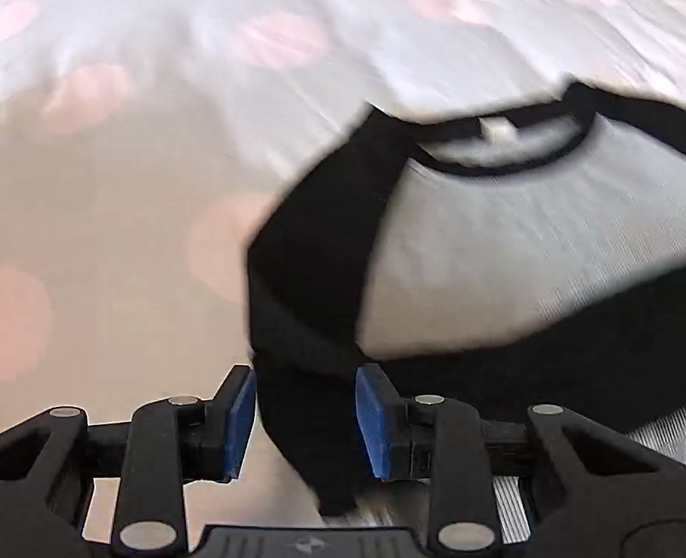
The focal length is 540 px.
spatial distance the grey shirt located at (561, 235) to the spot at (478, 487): 24.1 cm
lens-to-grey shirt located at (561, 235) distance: 28.6 cm
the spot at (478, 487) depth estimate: 7.5 cm
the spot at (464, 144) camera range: 31.9 cm
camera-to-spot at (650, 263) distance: 27.8 cm
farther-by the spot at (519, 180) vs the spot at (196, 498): 8.5 cm
